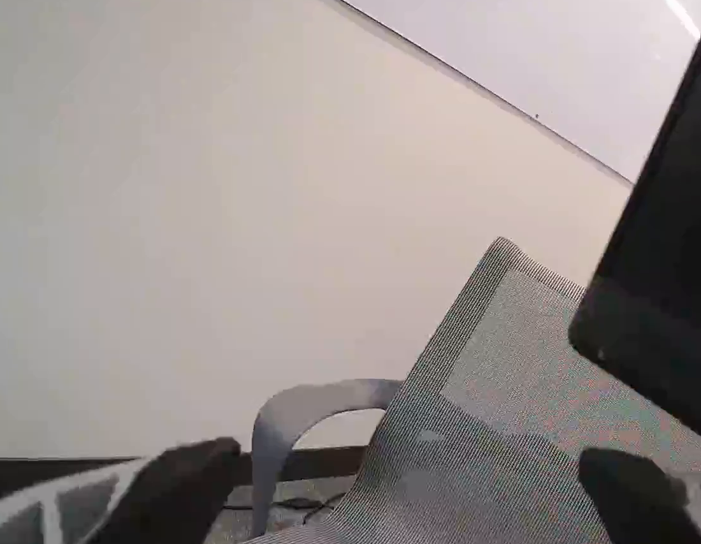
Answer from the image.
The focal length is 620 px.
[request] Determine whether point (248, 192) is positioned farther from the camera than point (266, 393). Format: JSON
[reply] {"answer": false}
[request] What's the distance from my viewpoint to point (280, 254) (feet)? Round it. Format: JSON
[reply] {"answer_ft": 5}
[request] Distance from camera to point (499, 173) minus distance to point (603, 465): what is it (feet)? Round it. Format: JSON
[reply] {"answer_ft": 5}
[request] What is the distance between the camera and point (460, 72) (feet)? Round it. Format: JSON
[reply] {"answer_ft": 5}
